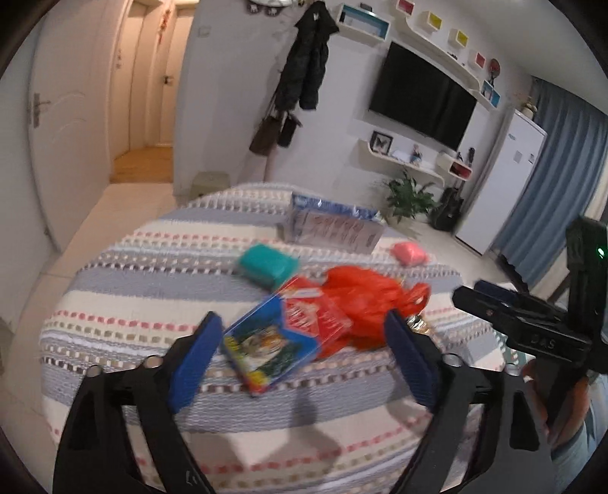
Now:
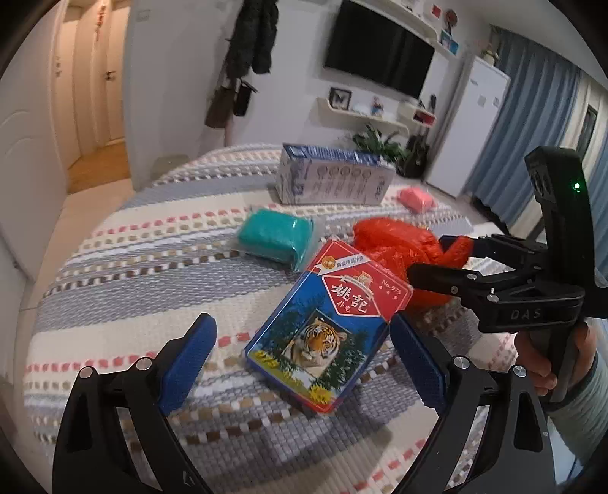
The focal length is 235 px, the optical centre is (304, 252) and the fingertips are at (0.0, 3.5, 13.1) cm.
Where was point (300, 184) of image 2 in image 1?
[298, 228]
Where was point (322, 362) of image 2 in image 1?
[266, 356]
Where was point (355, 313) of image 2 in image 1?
[298, 329]
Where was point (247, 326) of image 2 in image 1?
[229, 323]
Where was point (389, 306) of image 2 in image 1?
[325, 331]
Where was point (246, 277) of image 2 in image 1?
[238, 290]
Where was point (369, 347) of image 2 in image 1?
[302, 355]
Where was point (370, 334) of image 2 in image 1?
[305, 347]
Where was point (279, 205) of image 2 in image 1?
[281, 242]
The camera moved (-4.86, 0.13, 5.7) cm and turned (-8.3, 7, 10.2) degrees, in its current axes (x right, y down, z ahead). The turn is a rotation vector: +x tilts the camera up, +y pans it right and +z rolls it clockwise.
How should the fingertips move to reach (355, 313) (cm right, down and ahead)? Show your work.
In image 1: (298, 329)
Lens distortion: small
With the camera's turn undone = (298, 329) rotated by (8.3, -7, -10.2) degrees = (280, 296)
Shift in x = 280 - 355 = -75 px
Pixels from centre = 280 - 304 = -24 px
Depth = (focal length · move right - pixels from centre · move ahead) / shift = (235 · (-4.86) - (-24) · 5.7) / (-75) = (-1142.1 - (-136.8)) / (-75) = -1005.3 / (-75) = 13.4 cm
Right of the camera ≈ 3.0 cm
Down from the camera ≈ 3.6 cm
From the fingertips = (right, down, depth) - fingertips = (3.0, 3.6, 13.4) - (0.0, 3.5, 13.1) = (3.0, 0.1, 0.3) cm
Between the fingers? maybe
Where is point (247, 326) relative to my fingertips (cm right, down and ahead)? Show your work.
In image 1: (229, 323)
Lens distortion: too large to triangulate
Depth by eye ≈ 15.5 cm
Right of the camera ≈ -4.0 cm
Down from the camera ≈ 5.2 cm
From the fingertips = (right, down, depth) - fingertips = (-4.0, 5.2, 15.5) - (0.0, 3.5, 13.1) = (-4.0, 1.7, 2.4) cm
Between the fingers? no
